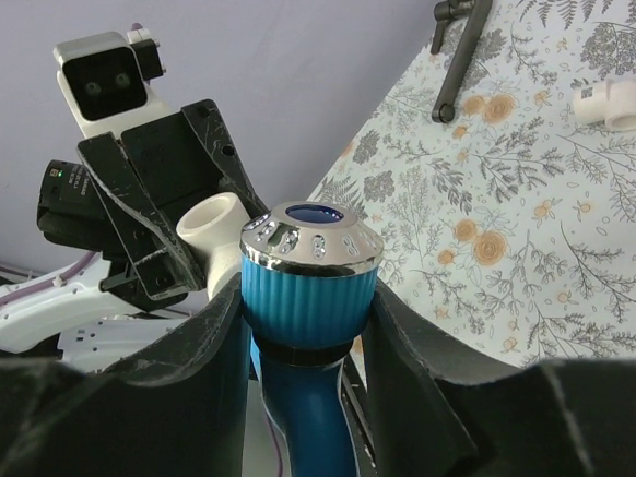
- Estimate depth: the bright blue faucet at pixel (x=310, y=286).
1. 17.8 cm
2. 10.1 cm
- 2. 10.1 cm
- Estimate depth: the dark bracket at pixel (x=466, y=54).
1. 122.8 cm
2. 12.9 cm
3. 27.3 cm
4. 57.9 cm
- 4. 57.9 cm
- Estimate depth: pixel (x=579, y=94).
1. 79.8 cm
2. 41.1 cm
- 2. 41.1 cm
- Estimate depth: pixel (x=421, y=377).
1. 6.7 cm
2. 3.2 cm
- 1. 6.7 cm
